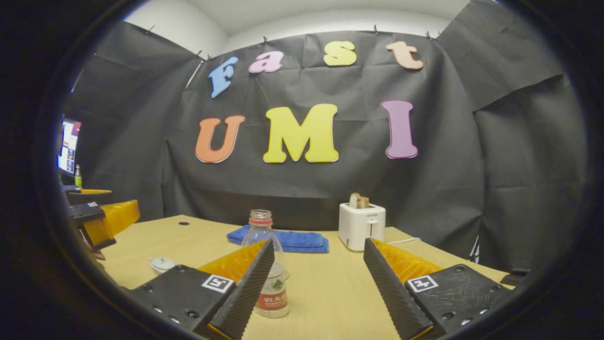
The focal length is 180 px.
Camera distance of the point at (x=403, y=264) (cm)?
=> 8.9 centimeters.
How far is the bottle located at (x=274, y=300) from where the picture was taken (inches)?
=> 7.7 inches.
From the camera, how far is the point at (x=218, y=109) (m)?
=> 0.972 meters.
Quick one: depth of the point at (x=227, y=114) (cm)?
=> 94.9 centimeters.
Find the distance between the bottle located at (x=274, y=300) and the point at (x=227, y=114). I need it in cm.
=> 102.6 centimeters.
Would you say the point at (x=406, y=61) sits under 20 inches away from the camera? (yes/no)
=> No.
